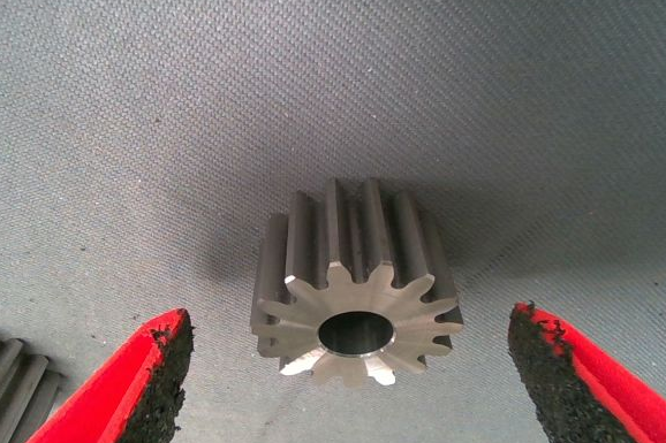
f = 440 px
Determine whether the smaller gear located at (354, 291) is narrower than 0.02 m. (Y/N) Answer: N.
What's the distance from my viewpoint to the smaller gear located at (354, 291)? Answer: 0.079 m.
